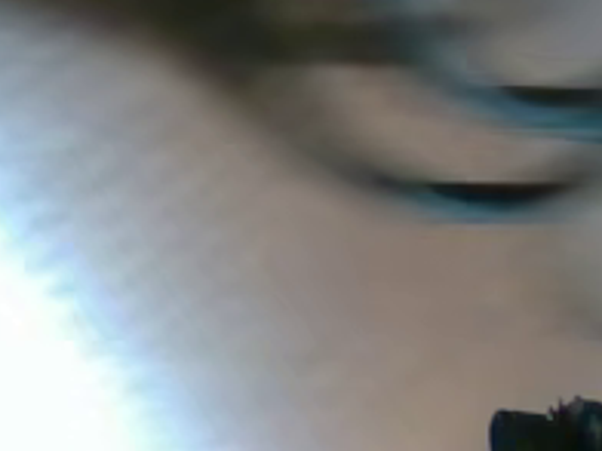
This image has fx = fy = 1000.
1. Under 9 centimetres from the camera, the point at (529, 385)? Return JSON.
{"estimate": false}
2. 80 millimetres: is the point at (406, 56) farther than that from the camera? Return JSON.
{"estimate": true}
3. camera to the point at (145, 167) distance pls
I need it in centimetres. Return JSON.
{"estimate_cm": 10.9}
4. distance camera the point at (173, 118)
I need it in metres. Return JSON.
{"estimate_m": 0.108}
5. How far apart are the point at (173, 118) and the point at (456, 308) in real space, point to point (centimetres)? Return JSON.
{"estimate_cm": 7.0}
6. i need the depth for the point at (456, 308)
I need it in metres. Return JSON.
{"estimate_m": 0.163}
